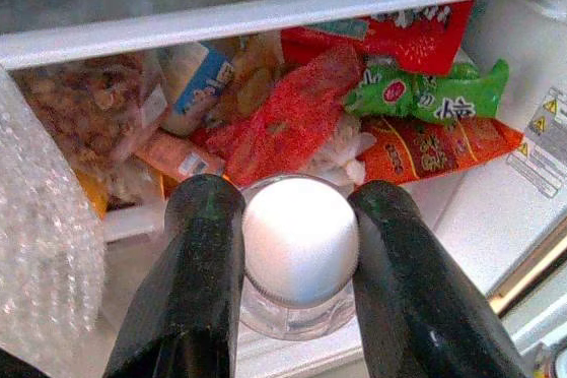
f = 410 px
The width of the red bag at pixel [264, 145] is 2.6 inches.
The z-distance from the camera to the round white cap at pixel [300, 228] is 3.5 inches.
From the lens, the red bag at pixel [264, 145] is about 15.1 inches away.
